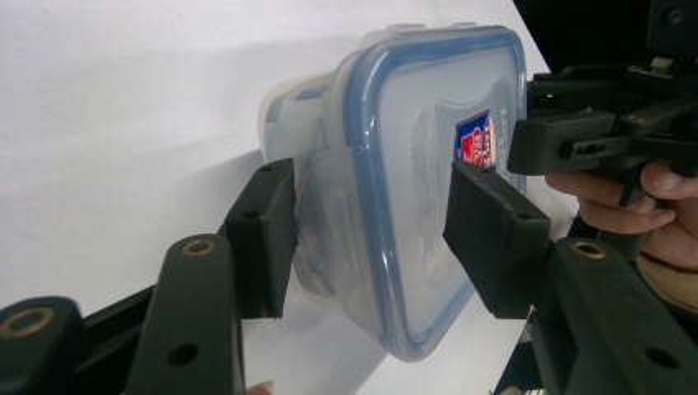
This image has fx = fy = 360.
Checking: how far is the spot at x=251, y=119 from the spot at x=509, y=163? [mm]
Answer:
109 mm
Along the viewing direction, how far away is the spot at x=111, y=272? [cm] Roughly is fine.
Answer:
10 cm
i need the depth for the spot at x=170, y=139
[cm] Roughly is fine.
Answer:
12 cm
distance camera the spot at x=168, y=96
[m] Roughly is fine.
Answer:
0.12 m
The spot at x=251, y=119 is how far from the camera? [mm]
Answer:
144 mm
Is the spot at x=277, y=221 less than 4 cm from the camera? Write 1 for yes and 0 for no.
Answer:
0
